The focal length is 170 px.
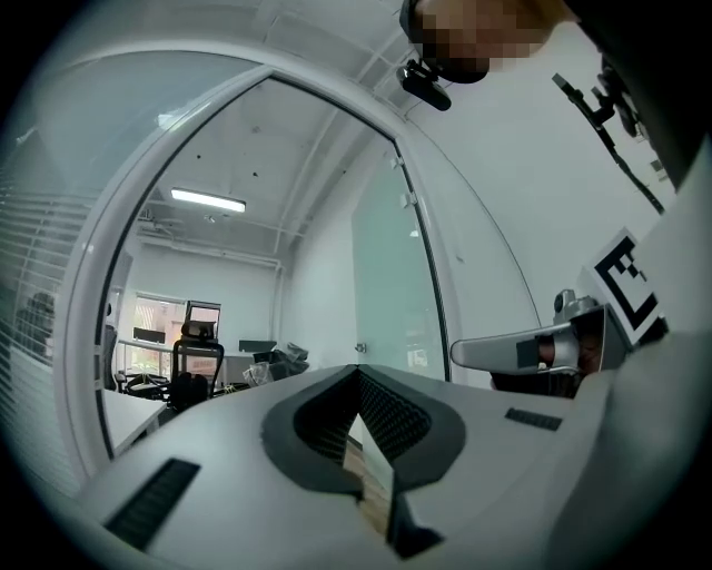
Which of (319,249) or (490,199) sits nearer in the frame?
(490,199)

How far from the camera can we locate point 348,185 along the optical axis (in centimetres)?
230.5

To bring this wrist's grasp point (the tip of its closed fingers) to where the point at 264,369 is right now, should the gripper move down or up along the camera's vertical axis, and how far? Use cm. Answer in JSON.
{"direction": "down", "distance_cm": 102.7}

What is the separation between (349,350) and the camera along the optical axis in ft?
5.19

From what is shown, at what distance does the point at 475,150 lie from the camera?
77.9 cm

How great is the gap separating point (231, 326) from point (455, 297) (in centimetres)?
426.8

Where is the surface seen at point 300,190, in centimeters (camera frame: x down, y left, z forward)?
(-179.5, 107.5, 288.4)

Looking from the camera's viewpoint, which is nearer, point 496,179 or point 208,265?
point 496,179

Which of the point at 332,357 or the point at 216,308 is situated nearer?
the point at 332,357

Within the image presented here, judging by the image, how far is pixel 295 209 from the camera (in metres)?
3.32

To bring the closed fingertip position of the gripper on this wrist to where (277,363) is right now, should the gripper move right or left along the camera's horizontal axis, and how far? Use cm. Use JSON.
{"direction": "left", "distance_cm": 106.2}

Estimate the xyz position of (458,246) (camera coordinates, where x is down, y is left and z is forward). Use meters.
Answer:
(-0.218, -0.577, 0.862)

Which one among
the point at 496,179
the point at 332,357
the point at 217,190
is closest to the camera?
the point at 496,179

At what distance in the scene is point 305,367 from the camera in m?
2.15

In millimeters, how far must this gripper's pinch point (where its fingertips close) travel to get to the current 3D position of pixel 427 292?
679

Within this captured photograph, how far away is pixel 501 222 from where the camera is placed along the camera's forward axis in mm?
678

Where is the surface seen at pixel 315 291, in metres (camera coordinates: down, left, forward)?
(0.100, 0.665, 2.622)

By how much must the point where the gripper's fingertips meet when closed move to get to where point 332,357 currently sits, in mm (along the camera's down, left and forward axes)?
(806, 304, 1763)

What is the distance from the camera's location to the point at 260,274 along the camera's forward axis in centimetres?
395.0

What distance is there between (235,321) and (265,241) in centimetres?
218.7

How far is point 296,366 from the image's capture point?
2.05 metres

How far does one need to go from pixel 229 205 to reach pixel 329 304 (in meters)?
2.20

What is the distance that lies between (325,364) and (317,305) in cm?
85.8

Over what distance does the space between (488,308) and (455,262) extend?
0.29 meters

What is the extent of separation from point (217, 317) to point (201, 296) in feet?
2.00

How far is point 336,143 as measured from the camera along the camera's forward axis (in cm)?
194.1

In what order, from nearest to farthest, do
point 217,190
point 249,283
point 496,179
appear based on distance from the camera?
point 496,179 < point 217,190 < point 249,283
